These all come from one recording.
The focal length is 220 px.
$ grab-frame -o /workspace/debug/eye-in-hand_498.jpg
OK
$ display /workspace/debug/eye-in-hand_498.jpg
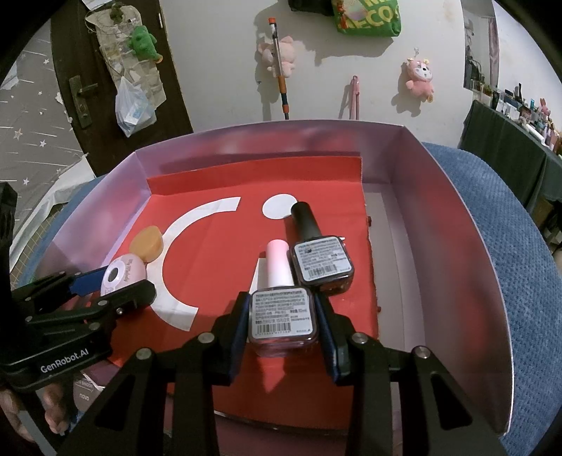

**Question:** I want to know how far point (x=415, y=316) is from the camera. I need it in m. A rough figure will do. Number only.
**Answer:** 0.11

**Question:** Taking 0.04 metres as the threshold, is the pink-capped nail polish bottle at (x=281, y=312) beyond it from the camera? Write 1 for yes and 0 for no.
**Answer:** 1

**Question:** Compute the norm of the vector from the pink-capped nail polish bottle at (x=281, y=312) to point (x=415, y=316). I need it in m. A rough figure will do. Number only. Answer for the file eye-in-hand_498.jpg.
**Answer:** 0.09

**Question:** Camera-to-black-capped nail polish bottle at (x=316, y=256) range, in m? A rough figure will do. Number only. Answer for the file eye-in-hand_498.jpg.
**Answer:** 0.13

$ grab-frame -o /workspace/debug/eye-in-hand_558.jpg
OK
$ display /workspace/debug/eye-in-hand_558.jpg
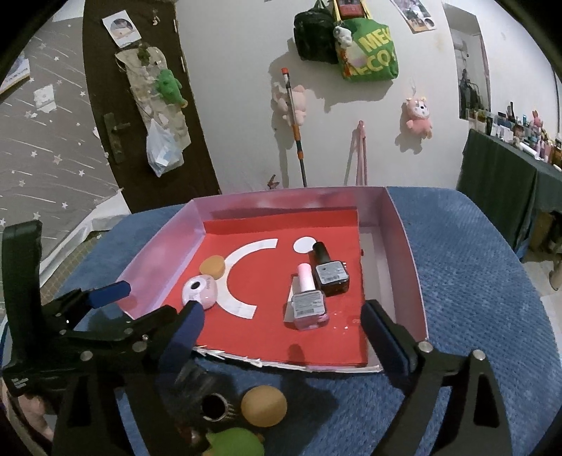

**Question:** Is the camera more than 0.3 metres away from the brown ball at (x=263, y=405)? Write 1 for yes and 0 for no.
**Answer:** 0

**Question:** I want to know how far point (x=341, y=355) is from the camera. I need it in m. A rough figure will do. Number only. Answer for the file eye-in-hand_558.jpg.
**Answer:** 0.17

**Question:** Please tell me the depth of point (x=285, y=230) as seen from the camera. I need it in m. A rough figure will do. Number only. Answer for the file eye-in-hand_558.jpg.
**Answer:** 0.33

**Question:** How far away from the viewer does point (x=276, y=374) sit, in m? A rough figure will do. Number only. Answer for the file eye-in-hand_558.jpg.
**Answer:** 0.17

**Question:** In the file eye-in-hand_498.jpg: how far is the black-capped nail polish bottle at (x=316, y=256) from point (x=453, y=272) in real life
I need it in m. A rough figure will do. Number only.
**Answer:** 0.08

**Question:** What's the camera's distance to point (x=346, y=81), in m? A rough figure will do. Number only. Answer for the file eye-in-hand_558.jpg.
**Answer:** 0.93

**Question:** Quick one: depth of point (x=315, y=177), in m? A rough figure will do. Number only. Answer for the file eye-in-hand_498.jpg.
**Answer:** 0.20

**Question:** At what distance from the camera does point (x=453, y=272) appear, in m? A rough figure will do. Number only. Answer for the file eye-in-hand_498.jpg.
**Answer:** 0.08

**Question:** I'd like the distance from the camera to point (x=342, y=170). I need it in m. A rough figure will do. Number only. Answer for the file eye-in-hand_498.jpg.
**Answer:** 0.19

